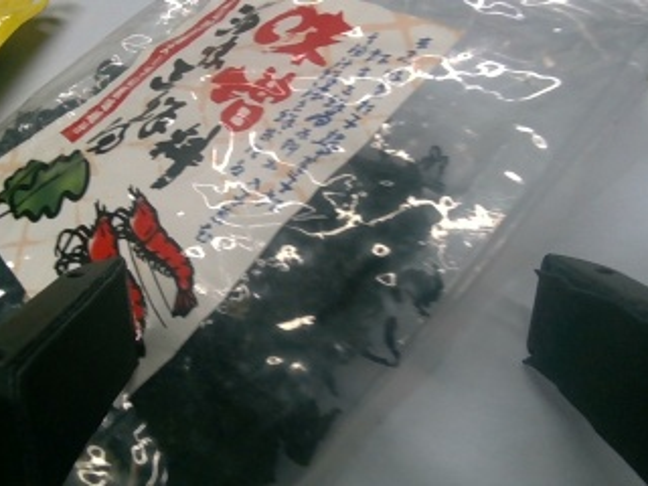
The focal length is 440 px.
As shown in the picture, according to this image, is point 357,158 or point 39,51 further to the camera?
point 39,51

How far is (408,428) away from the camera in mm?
99

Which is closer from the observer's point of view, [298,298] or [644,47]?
[298,298]

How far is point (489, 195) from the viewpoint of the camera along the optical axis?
115 millimetres

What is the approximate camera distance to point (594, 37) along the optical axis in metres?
0.14

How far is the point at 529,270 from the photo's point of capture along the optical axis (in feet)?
0.36

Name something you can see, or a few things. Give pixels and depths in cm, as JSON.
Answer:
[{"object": "seaweed bag", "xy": [288, 252], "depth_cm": 10.6}]

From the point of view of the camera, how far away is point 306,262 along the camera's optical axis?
101mm

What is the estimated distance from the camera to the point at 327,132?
0.396 ft

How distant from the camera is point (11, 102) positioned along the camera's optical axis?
0.19m

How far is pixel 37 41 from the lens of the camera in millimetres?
213

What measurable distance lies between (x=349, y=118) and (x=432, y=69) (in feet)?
0.10

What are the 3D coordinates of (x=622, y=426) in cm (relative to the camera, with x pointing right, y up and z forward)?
(4.3, -2.7, 6.7)

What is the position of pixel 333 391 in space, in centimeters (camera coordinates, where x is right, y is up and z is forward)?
(0.2, -3.0, 9.0)

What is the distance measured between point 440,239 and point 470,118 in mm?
37

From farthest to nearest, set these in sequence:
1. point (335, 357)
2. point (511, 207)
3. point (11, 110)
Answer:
point (11, 110), point (511, 207), point (335, 357)

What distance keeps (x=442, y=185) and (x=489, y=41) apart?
0.206ft

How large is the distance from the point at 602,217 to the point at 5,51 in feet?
0.90
